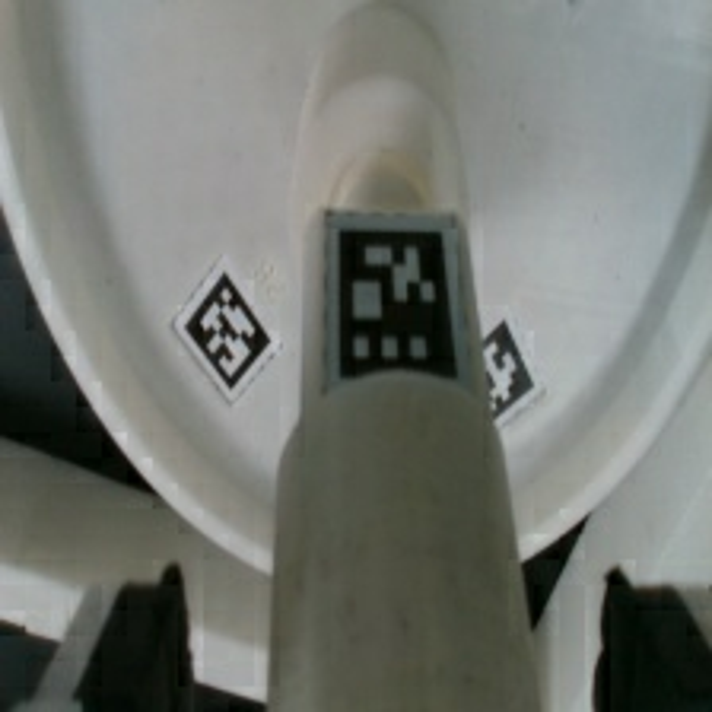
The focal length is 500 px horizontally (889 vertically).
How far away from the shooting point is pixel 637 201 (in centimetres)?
14.0

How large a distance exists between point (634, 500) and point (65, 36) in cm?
18.7

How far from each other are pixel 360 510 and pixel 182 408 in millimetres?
113

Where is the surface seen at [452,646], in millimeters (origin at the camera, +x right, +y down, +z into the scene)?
(12, 22, 66)

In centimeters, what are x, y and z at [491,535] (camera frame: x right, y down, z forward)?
(2.0, 1.6, 7.5)

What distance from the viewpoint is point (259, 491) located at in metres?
0.18

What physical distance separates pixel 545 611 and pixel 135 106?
0.611ft

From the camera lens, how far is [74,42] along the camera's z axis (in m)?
0.13

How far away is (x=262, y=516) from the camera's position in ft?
0.59

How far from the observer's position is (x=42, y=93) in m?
0.13

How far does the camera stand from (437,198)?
111 millimetres

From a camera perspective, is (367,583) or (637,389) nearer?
(367,583)

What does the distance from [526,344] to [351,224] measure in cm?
8.4

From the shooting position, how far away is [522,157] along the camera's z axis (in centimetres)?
13.6

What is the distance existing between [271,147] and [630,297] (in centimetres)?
10.8

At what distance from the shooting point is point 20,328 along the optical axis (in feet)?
0.55

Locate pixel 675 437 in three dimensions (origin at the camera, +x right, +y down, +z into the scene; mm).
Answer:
(97, 15, 156)

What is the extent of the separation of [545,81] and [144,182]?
11.0 cm

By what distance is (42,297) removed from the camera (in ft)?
0.46

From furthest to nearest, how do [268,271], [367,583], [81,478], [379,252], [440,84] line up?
1. [81,478]
2. [268,271]
3. [440,84]
4. [379,252]
5. [367,583]

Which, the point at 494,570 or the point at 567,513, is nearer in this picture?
the point at 494,570

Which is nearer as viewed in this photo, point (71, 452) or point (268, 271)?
point (268, 271)

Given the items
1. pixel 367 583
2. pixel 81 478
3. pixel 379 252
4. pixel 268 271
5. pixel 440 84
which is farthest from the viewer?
pixel 81 478
